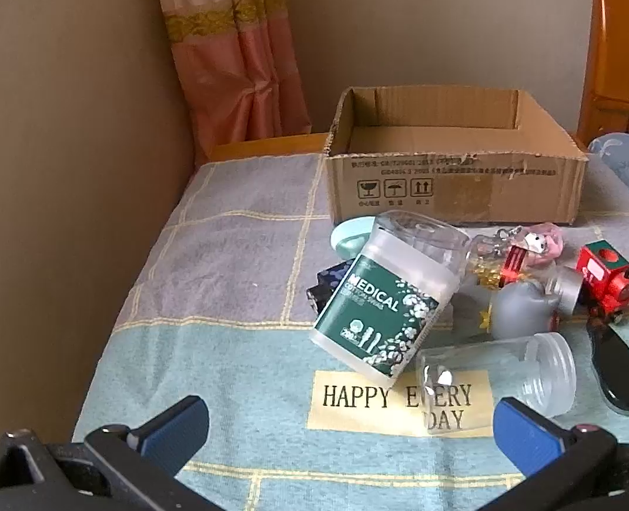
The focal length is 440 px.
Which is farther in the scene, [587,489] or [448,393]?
[448,393]

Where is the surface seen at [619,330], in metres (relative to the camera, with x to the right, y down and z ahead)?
(0.243, 0.055, 0.284)

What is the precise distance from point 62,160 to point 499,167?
0.569 meters

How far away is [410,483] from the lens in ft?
0.731

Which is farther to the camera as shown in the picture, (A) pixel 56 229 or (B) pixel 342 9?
(B) pixel 342 9

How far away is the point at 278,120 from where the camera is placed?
2.924 feet

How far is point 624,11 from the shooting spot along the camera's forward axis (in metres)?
0.657

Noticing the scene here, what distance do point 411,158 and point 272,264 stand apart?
15.8cm

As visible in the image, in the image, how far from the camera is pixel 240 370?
309mm

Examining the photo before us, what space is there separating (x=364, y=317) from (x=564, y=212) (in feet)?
0.857

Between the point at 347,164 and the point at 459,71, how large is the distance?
803 millimetres

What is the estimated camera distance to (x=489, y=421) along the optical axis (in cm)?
24.8

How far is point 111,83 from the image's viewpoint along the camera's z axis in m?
0.641

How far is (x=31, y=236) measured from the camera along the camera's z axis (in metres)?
0.501

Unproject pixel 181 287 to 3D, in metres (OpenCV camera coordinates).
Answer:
(-0.120, 0.027, 0.384)

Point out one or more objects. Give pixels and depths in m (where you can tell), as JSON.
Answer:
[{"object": "medical tub", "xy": [387, 302], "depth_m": 0.262}, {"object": "clear jar", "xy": [509, 378]}]

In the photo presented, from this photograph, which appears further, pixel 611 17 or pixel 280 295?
pixel 611 17

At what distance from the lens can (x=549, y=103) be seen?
3.269 feet
